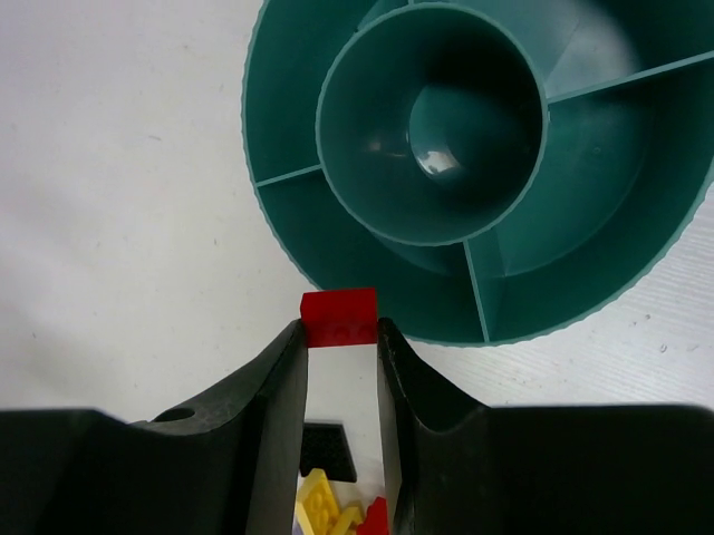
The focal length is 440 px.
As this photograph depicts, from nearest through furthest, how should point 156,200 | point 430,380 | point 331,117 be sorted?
1. point 430,380
2. point 331,117
3. point 156,200

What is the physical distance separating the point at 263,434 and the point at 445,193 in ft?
0.512

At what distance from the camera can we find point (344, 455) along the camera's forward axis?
1.044 ft

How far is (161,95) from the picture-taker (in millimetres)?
287

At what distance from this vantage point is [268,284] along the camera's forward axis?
301 millimetres

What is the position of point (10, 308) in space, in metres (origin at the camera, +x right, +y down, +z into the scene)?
(-0.347, 0.037, 0.434)

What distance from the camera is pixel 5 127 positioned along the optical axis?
1.162ft

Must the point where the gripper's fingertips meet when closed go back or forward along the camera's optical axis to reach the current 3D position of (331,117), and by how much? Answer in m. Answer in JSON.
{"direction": "back", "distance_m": 0.019}

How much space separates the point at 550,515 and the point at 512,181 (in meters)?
0.185

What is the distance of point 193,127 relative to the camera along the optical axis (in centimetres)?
28.5

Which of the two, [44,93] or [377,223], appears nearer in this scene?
[377,223]

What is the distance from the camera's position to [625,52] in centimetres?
17.3

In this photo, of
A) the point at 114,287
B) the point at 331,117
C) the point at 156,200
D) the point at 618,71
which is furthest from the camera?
the point at 114,287

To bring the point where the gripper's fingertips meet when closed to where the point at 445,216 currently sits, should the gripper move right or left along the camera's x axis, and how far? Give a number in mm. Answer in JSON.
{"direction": "right", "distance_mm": 37}

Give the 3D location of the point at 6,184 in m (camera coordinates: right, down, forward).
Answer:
(-0.305, -0.075, 0.376)

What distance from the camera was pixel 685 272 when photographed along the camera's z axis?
20.5 centimetres

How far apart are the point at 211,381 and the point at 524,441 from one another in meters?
0.356

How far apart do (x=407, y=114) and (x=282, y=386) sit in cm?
15.2

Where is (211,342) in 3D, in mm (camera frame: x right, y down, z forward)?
(-114, 56, 340)

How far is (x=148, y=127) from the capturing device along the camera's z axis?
298mm

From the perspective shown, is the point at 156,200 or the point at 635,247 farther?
the point at 156,200

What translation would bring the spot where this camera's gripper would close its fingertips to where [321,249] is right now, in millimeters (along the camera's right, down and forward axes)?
(-11, -28, 39)

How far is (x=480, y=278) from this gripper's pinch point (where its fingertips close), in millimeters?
50

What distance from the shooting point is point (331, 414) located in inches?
12.42

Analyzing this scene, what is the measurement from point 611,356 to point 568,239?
77mm

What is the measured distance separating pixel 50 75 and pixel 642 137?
0.378m

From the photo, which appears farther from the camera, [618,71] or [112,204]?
[112,204]
